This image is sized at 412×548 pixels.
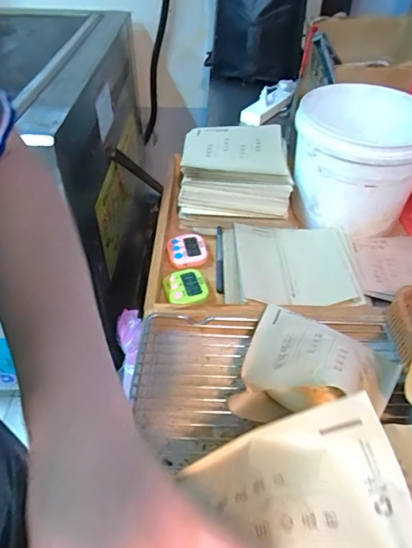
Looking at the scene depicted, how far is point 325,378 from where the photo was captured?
0.39 m

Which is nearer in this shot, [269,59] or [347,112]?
[347,112]

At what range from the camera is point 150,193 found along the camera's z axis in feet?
6.41

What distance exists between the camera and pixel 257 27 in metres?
1.12

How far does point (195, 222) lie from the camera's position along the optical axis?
2.373 ft

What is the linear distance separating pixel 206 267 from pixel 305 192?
0.21m

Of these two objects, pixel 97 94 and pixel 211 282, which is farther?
pixel 97 94

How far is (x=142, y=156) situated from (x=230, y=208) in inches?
50.37

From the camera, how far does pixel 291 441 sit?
0.967 feet

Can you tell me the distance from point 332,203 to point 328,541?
0.53 metres

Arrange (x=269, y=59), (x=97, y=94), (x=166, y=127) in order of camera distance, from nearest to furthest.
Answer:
(x=97, y=94), (x=269, y=59), (x=166, y=127)

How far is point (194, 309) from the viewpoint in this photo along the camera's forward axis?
554 millimetres

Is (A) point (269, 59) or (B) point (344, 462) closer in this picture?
(B) point (344, 462)

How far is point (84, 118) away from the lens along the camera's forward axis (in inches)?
42.44

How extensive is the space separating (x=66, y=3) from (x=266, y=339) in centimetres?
158.5

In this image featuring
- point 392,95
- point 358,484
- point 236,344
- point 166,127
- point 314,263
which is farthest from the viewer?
point 166,127

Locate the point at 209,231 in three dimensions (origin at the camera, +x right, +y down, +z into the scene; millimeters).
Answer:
(6, -72, 728)

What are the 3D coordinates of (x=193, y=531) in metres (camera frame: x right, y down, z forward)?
(-0.006, 0.121, 0.208)

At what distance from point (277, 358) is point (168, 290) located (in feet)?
0.75

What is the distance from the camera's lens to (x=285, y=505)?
0.26 meters

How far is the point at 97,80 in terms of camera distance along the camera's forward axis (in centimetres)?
100.8

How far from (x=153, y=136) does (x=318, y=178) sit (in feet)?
4.15

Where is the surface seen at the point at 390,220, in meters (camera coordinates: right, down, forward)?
(0.302, -0.089, 0.693)
